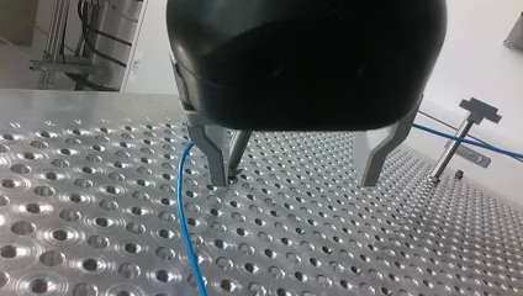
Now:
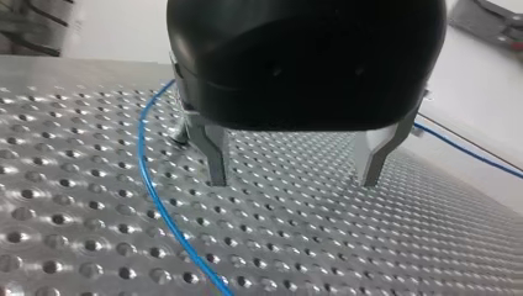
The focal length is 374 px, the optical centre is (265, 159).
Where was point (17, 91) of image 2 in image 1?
[63, 125]
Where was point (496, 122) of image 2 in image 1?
out of view
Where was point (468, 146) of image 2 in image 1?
out of view
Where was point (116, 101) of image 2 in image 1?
[163, 134]
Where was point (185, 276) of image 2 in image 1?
out of view
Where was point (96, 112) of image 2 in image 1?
[142, 145]
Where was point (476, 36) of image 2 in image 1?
out of view
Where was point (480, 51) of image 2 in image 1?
out of view
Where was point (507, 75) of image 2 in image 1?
out of view
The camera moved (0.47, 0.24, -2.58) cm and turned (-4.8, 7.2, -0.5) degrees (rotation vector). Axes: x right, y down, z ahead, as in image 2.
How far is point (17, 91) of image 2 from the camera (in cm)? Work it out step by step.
In image 1: (63, 125)
Lens distortion: small
Without the rotation = (63, 125) rotated by (4.8, -7.2, 0.5) degrees = (-5, 87)
Disparity in x = -5 - 17 = -22 px
Pixels from centre = -5 - 265 = -270 px
Depth = (focal length * move right - pixels from centre * move ahead) / disparity = (374 * 0.47 - (-270) * (-2.58)) / (-22) = (175.78 - 696.6) / (-22) = -520.82 / (-22) = 23.7 cm
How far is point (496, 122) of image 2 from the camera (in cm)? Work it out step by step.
In image 1: out of view, so can't triangulate
Depth by eye: about 121.6 cm
